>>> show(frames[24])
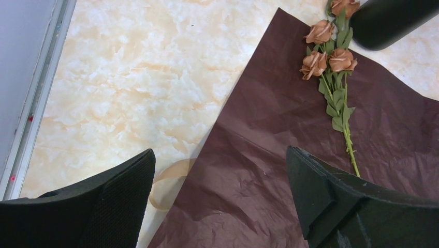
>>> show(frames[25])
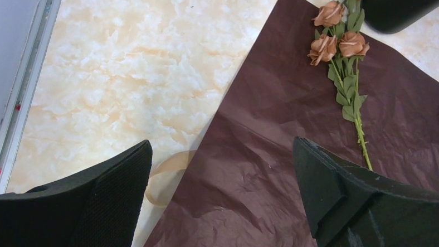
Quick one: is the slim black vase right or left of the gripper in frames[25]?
right
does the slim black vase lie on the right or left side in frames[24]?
right
